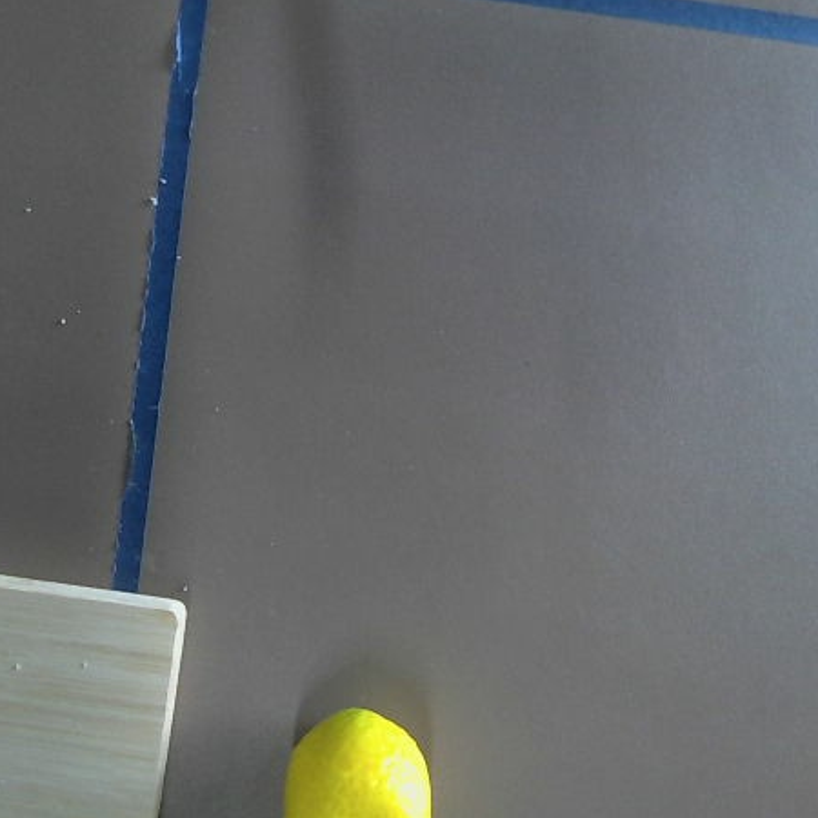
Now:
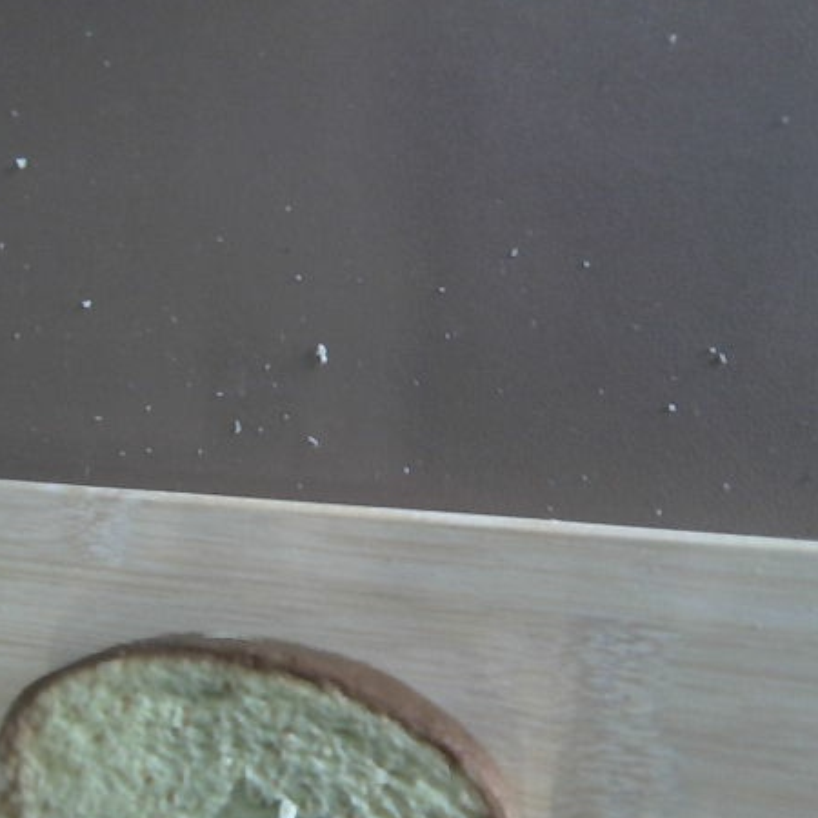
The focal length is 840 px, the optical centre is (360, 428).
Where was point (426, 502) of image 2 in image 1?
out of view
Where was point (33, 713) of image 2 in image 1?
out of view
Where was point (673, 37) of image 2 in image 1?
out of view
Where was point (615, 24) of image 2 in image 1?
out of view
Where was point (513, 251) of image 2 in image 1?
out of view
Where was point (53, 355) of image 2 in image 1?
out of view
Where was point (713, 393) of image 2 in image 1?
out of view
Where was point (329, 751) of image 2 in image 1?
out of view
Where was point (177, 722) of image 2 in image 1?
out of view
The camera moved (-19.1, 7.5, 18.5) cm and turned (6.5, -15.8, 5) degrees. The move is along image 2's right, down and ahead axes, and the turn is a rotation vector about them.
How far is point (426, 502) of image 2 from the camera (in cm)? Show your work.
In image 1: out of view, so can't triangulate
Depth by eye: about 18.7 cm
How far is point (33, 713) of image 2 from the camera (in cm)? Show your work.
In image 1: out of view, so can't triangulate
Depth by eye: about 16.7 cm
